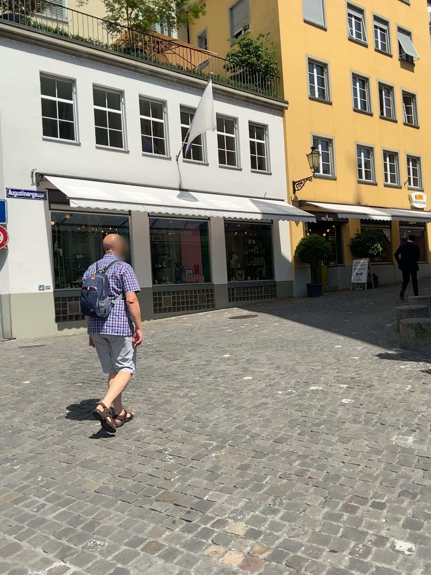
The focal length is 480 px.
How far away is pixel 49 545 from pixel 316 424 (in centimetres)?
217

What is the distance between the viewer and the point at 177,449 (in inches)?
138

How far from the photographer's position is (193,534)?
7.91ft

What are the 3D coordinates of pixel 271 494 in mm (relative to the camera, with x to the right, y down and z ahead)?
(318, 1200, 2760)

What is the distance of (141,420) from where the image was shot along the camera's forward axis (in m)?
4.20

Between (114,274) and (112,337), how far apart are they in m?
0.54

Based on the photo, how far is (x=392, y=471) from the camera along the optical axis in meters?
2.98

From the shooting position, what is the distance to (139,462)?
331cm

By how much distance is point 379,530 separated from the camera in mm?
2359

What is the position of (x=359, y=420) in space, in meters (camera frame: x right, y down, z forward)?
(1.16, 1.09, 3.88)

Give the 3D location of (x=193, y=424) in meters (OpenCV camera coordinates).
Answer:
(-0.19, 1.15, 3.97)

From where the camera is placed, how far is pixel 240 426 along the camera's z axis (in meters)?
3.85

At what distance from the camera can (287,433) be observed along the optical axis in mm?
3654

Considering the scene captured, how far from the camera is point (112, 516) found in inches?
103

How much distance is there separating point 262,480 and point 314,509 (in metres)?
0.43
